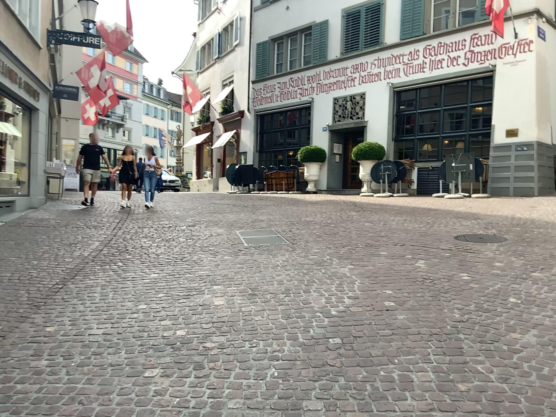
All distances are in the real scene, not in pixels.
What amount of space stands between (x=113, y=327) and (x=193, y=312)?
67 cm

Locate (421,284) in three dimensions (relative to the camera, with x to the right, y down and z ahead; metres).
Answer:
(1.50, 0.77, 4.70)

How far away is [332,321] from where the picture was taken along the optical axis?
3748 mm

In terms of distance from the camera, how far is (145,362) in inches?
121

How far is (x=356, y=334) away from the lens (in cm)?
347

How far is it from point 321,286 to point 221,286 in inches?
40.2

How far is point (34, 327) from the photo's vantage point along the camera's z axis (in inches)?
146

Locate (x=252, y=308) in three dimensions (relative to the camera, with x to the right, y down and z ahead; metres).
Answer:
(-0.19, 0.88, 4.08)

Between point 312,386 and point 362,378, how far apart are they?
1.07 ft

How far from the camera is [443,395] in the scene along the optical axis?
8.63 ft

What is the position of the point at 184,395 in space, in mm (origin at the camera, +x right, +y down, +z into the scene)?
(-511, 1072, 2660)

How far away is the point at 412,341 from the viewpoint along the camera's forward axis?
3.34 metres

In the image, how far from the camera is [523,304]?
4062mm

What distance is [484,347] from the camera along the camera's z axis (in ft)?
10.5

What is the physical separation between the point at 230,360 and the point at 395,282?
7.59 ft

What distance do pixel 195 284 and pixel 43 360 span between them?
1.87 m

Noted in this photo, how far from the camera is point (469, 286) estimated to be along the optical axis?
458 centimetres
